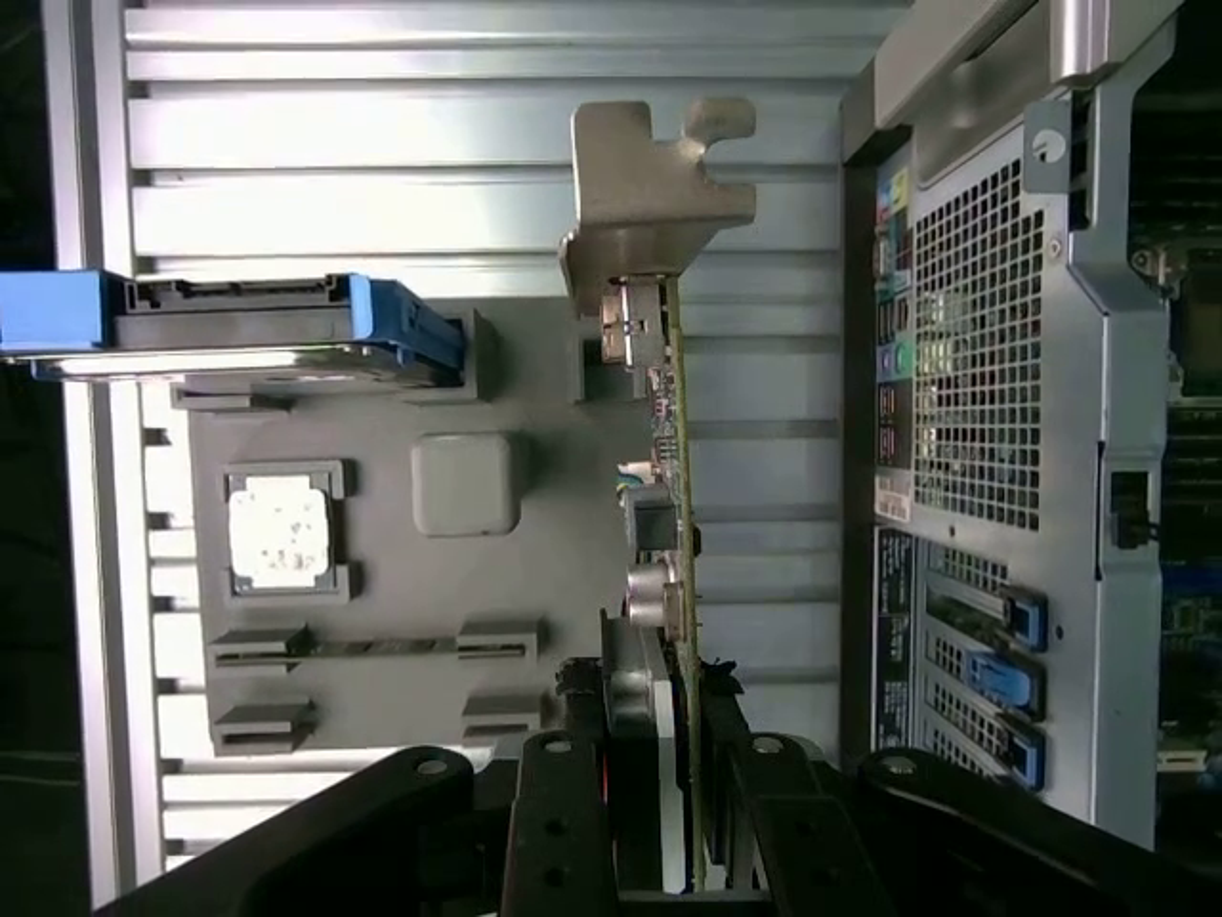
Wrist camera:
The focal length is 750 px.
Grasp planning: width of the square metal-capped processor at 277,501 (inches)? Answer in a sentence.

The width of the square metal-capped processor at 277,501 is 1.9 in.

